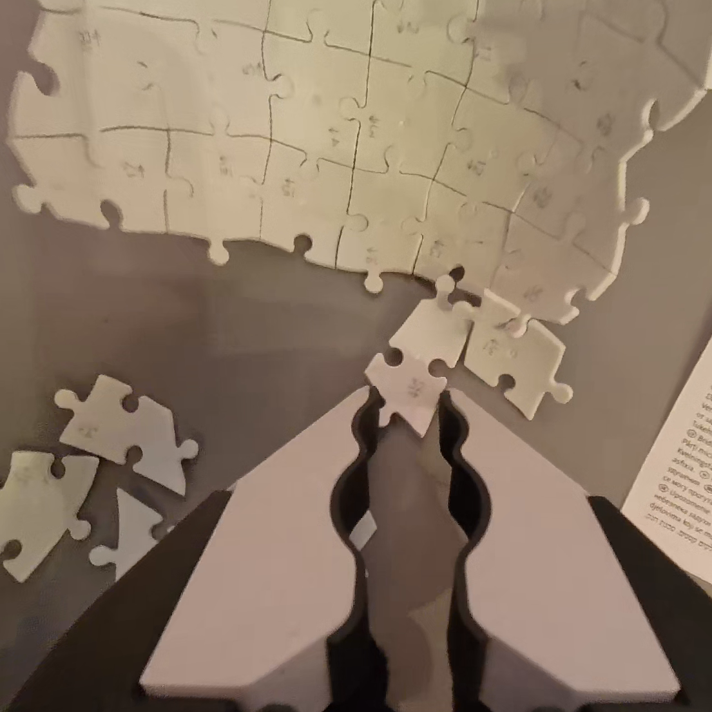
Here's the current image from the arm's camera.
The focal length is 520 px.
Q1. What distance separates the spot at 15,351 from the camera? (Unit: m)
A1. 0.173 m or so.

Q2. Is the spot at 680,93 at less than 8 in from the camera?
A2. yes

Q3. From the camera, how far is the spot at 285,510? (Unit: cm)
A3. Looks like 8.8 cm.

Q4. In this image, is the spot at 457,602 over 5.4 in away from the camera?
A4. no

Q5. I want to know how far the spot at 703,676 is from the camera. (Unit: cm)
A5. Maybe 5.4 cm.

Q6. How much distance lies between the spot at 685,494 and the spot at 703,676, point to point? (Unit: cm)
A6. Approximately 10.6 cm.

